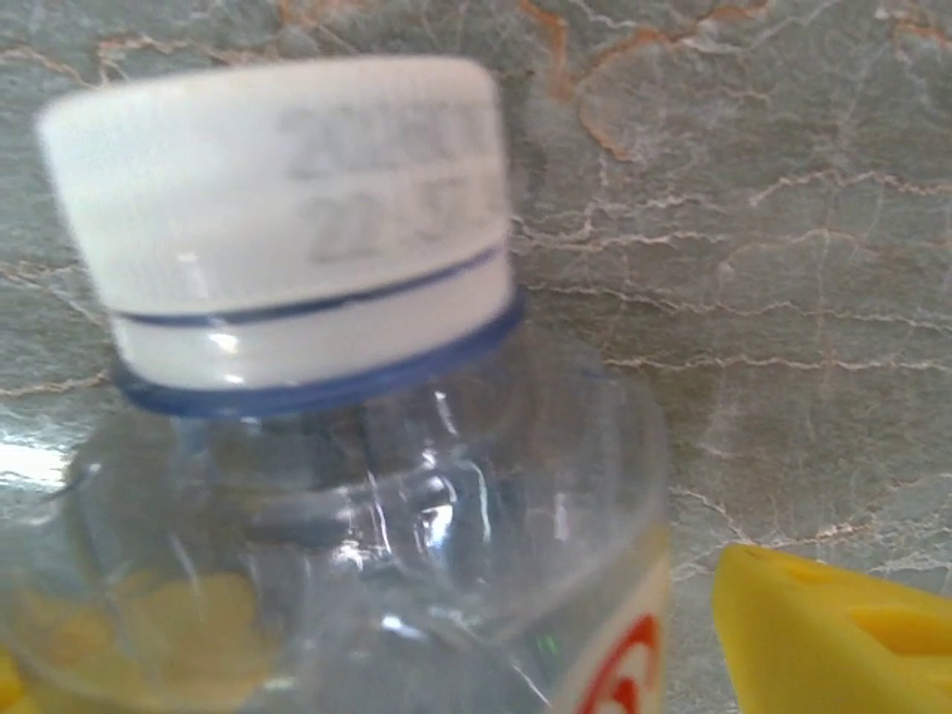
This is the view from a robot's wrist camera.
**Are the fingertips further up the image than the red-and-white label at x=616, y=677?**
Yes.

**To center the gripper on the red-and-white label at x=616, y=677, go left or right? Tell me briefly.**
To bring the tool in line with the red-and-white label at x=616, y=677, nudge it right.

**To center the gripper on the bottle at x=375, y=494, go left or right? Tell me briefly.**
To bring the tool in line with the bottle at x=375, y=494, nudge it left.

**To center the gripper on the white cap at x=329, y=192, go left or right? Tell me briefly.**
To bring the tool in line with the white cap at x=329, y=192, nudge it left.

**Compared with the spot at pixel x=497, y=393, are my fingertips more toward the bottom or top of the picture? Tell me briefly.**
The fingertips are closer to the bottom edge than the spot at pixel x=497, y=393.

